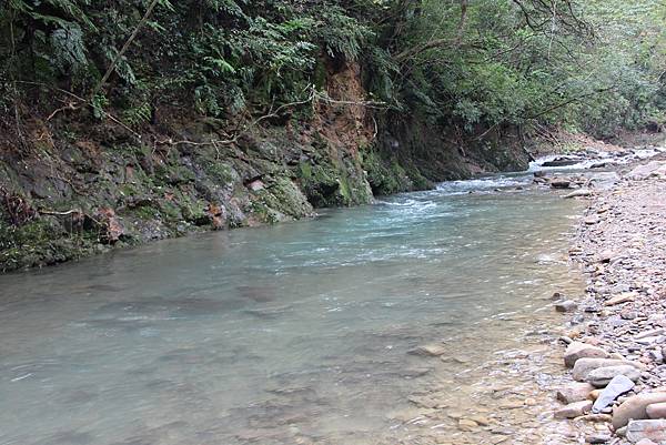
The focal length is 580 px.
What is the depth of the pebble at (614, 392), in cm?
307.0
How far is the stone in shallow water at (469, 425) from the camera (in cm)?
309.2
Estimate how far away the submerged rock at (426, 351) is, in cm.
417.6
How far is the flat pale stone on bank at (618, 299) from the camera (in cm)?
482.0
